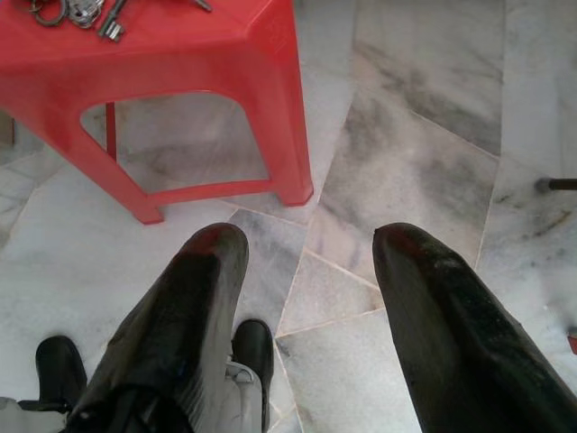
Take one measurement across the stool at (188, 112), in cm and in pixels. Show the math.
True size ~ 27.7 cm
Edge pixels: (9, 112), (304, 112)
Size in pixels = 304 - 9 = 295 px
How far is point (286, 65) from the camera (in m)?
0.313
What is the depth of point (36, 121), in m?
0.331
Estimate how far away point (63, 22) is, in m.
0.265
